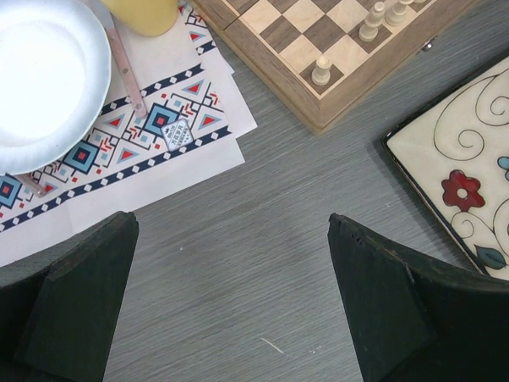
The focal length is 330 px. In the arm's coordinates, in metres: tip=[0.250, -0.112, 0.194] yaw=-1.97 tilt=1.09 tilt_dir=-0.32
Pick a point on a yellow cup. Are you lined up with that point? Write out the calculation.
Yellow cup: pixel (143, 1)
Spot straight below the gripper: (260, 237)
Offset right in the image ≈ -0.101 m
Offset up in the image ≈ 0.216 m
Image right, in the arm's axes = (cos(yaw), sin(yaw)) = (cos(-1.97), sin(-1.97)) = (-0.389, -0.921)
Image up, in the arm's axes = (-sin(yaw), cos(yaw)) = (0.921, -0.389)
Move = offset right × image right + offset up × image up = -0.101 × (-0.389, -0.921) + 0.216 × (0.921, -0.389) = (0.238, 0.009) m
Target = tip + move = (0.250, -0.112) + (0.238, 0.009) = (0.488, -0.103) m
Length of the move = √(0.238² + 0.009²) = 0.238 m
Lined up (within 0.02 m)? 0.238 ≥ 0.02, so no
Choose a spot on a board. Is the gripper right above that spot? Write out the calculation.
Board: pixel (281, 21)
Spot straight below the gripper: (260, 237)
Offset right in the image ≈ 0.027 m
Offset up in the image ≈ 0.210 m
Image right, in the arm's axes = (cos(yaw), sin(yaw)) = (cos(-1.97), sin(-1.97)) = (-0.389, -0.921)
Image up, in the arm's axes = (-sin(yaw), cos(yaw)) = (0.921, -0.389)
Move = offset right × image right + offset up × image up = 0.027 × (-0.389, -0.921) + 0.210 × (0.921, -0.389) = (0.183, -0.107) m
Target = tip + move = (0.250, -0.112) + (0.183, -0.107) = (0.433, -0.219) m
Length of the move = √(0.183² + (-0.107)²) = 0.212 m
Lined up (within 0.02 m)? 0.212 ≥ 0.02, so no
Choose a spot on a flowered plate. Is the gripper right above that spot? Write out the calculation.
Flowered plate: pixel (450, 149)
Spot straight below the gripper: (260, 237)
Offset right in the image ≈ 0.176 m
Offset up in the image ≈ 0.077 m
Image right, in the arm's axes = (cos(yaw), sin(yaw)) = (cos(-1.97), sin(-1.97)) = (-0.389, -0.921)
Image up, in the arm's axes = (-sin(yaw), cos(yaw)) = (0.921, -0.389)
Move = offset right × image right + offset up × image up = 0.176 × (-0.389, -0.921) + 0.077 × (0.921, -0.389) = (0.002, -0.192) m
Target = tip + move = (0.250, -0.112) + (0.002, -0.192) = (0.252, -0.304) m
Length of the move = √(0.002² + (-0.192)²) = 0.192 m
Lined up (within 0.02 m)? 0.192 ≥ 0.02, so no
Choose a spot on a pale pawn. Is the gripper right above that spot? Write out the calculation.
Pale pawn: pixel (369, 30)
Spot straight below the gripper: (260, 237)
Offset right in the image ≈ 0.107 m
Offset up in the image ≈ 0.186 m
Image right, in the arm's axes = (cos(yaw), sin(yaw)) = (cos(-1.97), sin(-1.97)) = (-0.389, -0.921)
Image up, in the arm's axes = (-sin(yaw), cos(yaw)) = (0.921, -0.389)
Move = offset right × image right + offset up × image up = 0.107 × (-0.389, -0.921) + 0.186 × (0.921, -0.389) = (0.130, -0.171) m
Target = tip + move = (0.250, -0.112) + (0.130, -0.171) = (0.380, -0.283) m
Length of the move = √(0.130² + (-0.171)²) = 0.215 m
Lined up (within 0.02 m)? 0.215 ≥ 0.02, so no
